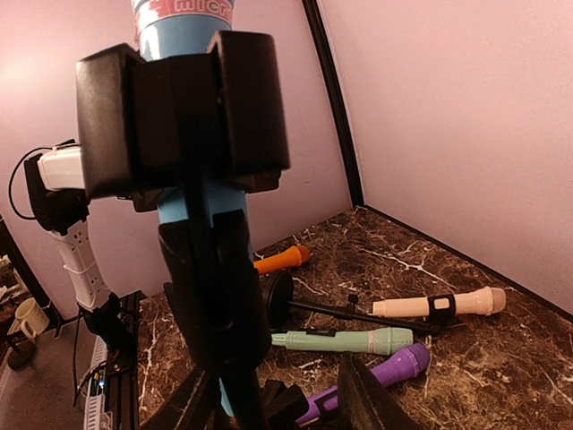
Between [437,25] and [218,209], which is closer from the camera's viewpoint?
[218,209]

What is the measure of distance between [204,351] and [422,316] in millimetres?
465

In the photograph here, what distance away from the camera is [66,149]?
0.340 metres

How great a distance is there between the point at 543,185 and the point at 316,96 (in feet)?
2.084

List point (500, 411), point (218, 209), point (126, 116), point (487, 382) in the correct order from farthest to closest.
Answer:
point (487, 382)
point (500, 411)
point (218, 209)
point (126, 116)

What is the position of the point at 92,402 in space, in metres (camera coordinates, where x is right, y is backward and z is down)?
(-0.369, -0.455, 0.371)

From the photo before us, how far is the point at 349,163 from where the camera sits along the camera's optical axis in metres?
0.913

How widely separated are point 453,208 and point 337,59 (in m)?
0.500

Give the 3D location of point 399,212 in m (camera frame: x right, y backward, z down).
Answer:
(0.332, -0.795, -0.009)

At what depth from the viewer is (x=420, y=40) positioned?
0.484m

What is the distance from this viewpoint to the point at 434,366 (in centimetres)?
38.2

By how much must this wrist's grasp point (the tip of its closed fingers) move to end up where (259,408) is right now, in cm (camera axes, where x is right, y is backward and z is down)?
(-0.7, 0.5, 1.2)

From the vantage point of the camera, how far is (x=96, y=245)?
28.95 inches

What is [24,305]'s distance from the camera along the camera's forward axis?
727 millimetres

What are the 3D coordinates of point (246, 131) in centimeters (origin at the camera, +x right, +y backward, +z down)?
(-0.5, -5.0, -1.4)

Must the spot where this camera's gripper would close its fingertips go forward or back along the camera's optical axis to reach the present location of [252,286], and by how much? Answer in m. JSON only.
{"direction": "back", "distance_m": 0.018}

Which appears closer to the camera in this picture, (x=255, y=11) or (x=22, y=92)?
(x=22, y=92)

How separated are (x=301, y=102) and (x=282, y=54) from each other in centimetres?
14.7

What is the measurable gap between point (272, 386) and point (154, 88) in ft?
0.723

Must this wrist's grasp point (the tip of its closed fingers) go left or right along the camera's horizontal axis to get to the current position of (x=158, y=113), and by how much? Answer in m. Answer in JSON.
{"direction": "left", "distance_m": 0.021}

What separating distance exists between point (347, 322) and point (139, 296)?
585 millimetres

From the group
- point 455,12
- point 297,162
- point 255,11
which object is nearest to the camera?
point 455,12

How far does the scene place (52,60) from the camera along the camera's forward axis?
21.33 inches

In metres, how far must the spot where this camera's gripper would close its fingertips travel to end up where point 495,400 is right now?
0.408

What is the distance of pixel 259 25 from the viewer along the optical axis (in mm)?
709

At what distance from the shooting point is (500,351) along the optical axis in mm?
353

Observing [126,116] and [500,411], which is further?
[500,411]
